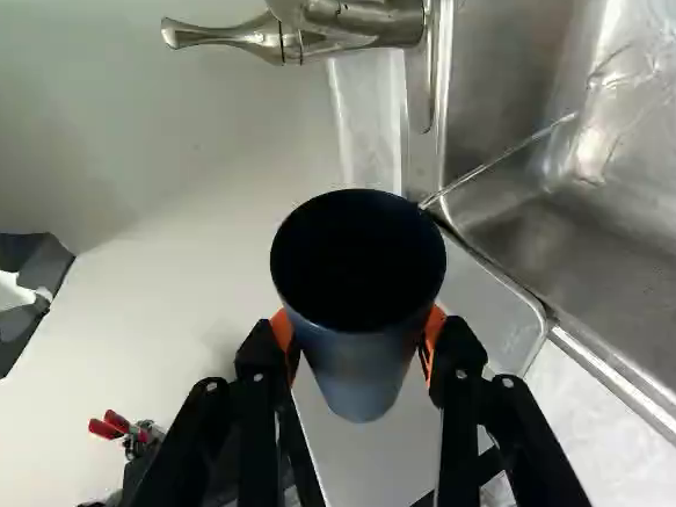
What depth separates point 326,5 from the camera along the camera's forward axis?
0.22m

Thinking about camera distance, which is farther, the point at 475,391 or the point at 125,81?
the point at 125,81

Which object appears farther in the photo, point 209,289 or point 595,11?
point 209,289

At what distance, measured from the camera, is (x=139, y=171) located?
0.40 meters

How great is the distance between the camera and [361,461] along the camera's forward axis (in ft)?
1.29

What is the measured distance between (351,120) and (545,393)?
48.6cm

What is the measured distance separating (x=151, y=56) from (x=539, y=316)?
539mm

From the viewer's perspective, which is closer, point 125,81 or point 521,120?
point 125,81

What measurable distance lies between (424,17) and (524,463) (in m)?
0.40

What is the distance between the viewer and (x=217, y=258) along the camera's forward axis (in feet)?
1.68

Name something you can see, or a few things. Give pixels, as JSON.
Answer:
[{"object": "dark cup", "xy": [358, 318]}]

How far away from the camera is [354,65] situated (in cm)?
40.1

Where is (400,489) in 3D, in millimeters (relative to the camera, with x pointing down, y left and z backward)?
(316, -84, -358)

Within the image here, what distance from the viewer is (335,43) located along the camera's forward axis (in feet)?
0.96

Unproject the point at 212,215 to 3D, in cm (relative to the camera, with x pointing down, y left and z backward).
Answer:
(-6.1, 20.2, -46.7)

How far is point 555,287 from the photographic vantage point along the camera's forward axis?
0.31m

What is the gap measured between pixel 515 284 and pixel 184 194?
47.4cm

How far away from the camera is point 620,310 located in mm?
269
